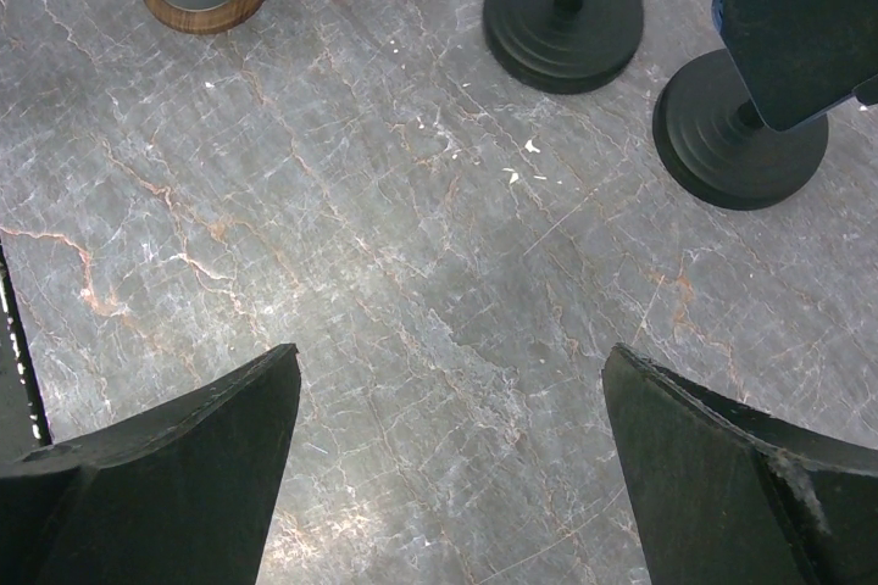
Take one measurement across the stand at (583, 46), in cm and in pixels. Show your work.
Actual size ≈ 10.1 cm
Edge pixels: (489, 46), (637, 46)
Size in the image = 637 − 489 = 148 px
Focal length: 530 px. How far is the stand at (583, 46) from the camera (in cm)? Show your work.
Depth = focal length × actual size ÷ size in the image = 530 × 10.1 ÷ 148 = 36.2 cm
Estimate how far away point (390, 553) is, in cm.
31.0
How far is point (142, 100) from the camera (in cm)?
36.2
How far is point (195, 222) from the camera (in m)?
0.35
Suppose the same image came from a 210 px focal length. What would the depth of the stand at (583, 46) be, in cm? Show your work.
Depth = focal length × actual size ÷ size in the image = 210 × 10.1 ÷ 148 = 14.3 cm
